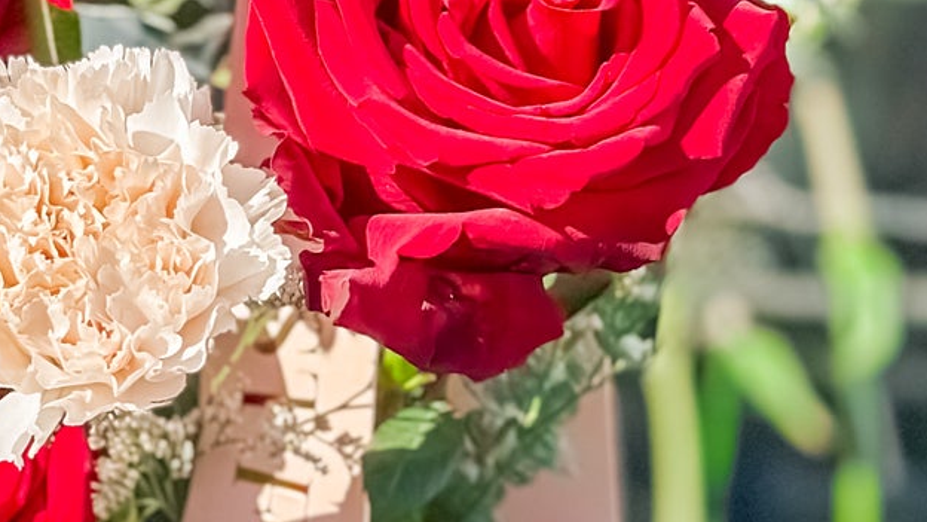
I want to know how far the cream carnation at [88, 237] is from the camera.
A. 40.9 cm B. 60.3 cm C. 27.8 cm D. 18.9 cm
B

